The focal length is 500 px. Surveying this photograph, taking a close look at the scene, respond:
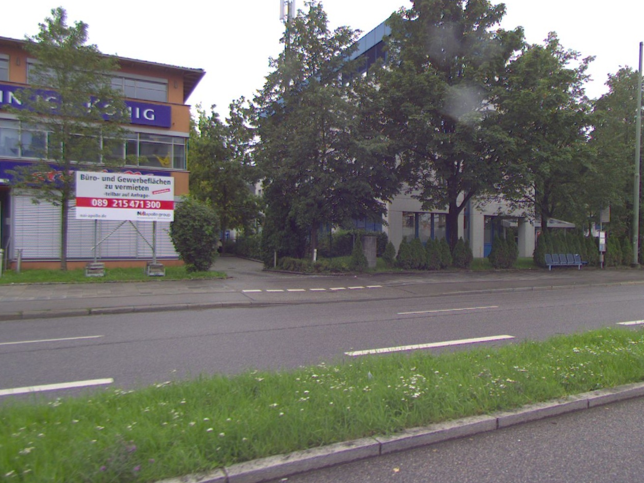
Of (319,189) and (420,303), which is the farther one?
(319,189)

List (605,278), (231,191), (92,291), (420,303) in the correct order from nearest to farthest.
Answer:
(420,303) → (92,291) → (605,278) → (231,191)

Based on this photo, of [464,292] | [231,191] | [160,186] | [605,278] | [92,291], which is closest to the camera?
[92,291]

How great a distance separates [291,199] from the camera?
20919 millimetres

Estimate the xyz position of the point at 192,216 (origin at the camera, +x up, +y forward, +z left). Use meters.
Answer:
(0.87, 18.16, 4.56)

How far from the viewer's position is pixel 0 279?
15.4 metres

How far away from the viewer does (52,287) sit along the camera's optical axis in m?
14.3

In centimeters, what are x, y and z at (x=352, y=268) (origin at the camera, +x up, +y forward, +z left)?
(-105, 2032, -125)

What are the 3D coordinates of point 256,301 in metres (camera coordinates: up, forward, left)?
(-1.53, 13.30, 1.69)

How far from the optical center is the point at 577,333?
6345mm

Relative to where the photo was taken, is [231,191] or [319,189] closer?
[319,189]

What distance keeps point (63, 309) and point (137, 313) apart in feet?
5.91

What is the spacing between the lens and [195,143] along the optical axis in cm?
3756

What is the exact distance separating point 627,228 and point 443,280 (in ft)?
74.8

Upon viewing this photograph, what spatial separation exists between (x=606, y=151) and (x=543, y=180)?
3.54 m

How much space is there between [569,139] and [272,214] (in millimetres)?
14477

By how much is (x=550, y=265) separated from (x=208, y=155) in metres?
26.2

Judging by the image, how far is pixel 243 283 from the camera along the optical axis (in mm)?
15901

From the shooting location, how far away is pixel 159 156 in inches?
998

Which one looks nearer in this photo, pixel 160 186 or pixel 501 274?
pixel 160 186

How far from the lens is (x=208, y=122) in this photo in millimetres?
38332

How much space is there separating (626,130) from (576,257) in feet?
36.6

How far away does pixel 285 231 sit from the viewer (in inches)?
1013
